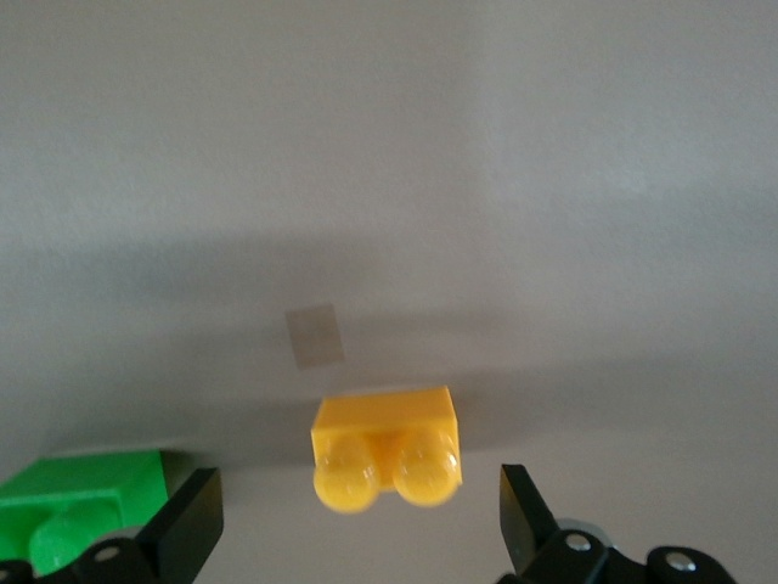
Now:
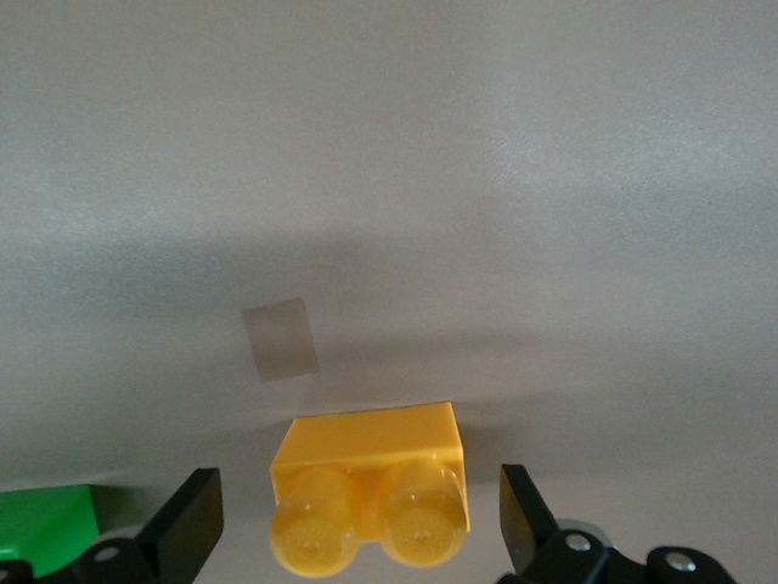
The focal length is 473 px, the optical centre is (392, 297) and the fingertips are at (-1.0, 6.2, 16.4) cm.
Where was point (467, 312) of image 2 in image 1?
[461, 309]
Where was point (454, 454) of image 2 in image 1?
[450, 424]
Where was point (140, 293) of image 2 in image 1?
[194, 293]
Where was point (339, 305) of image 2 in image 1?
[360, 307]
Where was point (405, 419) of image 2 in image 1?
[411, 398]
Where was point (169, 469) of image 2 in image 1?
[224, 436]
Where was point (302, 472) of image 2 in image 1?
[334, 436]
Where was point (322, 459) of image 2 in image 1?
[349, 427]
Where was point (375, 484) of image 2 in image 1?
[389, 445]
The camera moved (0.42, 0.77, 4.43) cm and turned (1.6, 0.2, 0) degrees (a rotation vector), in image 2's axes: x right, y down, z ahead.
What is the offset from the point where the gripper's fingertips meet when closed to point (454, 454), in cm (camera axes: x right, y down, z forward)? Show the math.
In image 1: (450, 424)
Lens distortion: small
With the camera's turn undone = (450, 424) rotated by (-1.6, -0.2, 0) degrees = (449, 438)
Shift in y = 438 − 454 = -16 px
Pixels from centre = 438 − 297 = 141 px
Depth = (focal length × move down − pixels from centre × move ahead) ÷ shift = (473 × 0.77 − 141 × 4.43) ÷ (-16) = (364.21 − 624.63) ÷ (-16) = -260.42 ÷ (-16) = 16.3 cm
Right of the camera = (x − centre x) × depth ÷ focal length = (454 − 392) × 16.3 ÷ 473 = 2.1 cm
Down from the camera = (y − centre y) × depth ÷ focal length = (454 − 297) × 16.3 ÷ 473 = 5.4 cm
Offset = (right, down, depth) − fingertips = (2.1, 5.4, 16.3) − (-1.0, 6.2, 16.4) = (3.1, -0.8, -0.1) cm
If I closed now, would that point be between the fingertips? maybe
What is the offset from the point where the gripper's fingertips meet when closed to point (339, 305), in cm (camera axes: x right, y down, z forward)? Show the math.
In image 1: (360, 307)
Lens distortion: small
With the camera's turn undone = (360, 307) rotated by (-1.6, -0.2, 0) degrees = (358, 320)
Shift in x = 358 − 339 = 19 px
Pixels from centre = 358 − 392 = -34 px
Depth = (focal length × move right − pixels from centre × move ahead) ÷ shift = (473 × 0.42 − (-34) × 4.43) ÷ 19 = (198.66 − (-150.62)) ÷ 19 = 349.28 ÷ 19 = 18.4 cm
Right of the camera = (x − centre x) × depth ÷ focal length = (339 − 392) × 18.4 ÷ 473 = -2.1 cm
Down from the camera = (y − centre y) × depth ÷ focal length = (305 − 297) × 18.4 ÷ 473 = 0.3 cm
Offset = (right, down, depth) − fingertips = (-2.1, 0.3, 18.4) − (-1.0, 6.2, 16.4) = (-1.1, -5.9, 2.0) cm
If I closed now, would that point be between the fingertips? no
